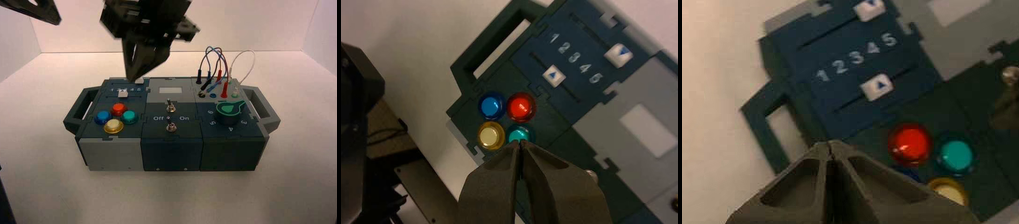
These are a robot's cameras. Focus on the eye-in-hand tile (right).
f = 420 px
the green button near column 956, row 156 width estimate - 25 millimeters
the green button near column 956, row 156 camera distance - 306 millimeters
